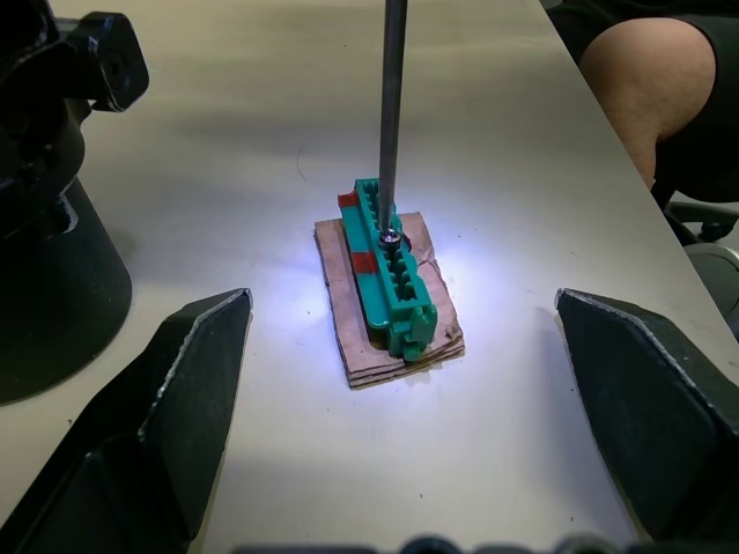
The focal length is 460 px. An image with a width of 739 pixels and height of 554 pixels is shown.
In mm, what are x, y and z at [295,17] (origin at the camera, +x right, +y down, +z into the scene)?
(-40, -141, 239)

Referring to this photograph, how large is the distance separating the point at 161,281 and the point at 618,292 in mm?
117

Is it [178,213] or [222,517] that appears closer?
[222,517]

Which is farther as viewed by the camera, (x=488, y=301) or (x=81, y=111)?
(x=488, y=301)

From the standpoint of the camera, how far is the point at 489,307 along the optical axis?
0.361 feet

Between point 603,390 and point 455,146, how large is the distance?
101mm

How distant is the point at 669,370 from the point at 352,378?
57 mm

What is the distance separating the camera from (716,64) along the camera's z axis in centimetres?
45.4

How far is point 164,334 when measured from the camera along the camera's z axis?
0.073 m

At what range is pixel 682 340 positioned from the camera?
7.1 cm

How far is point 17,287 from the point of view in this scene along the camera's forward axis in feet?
0.251

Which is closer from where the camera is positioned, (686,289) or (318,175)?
(686,289)

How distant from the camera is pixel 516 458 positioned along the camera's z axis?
0.281 feet

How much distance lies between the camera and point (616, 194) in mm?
140

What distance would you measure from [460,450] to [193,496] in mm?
48

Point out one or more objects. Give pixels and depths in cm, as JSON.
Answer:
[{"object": "brown cardboard scrap", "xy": [347, 333], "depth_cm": 10.1}]

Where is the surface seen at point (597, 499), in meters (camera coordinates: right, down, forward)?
(0.041, 0.040, 0.080)

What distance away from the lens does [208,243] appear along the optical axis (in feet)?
0.406
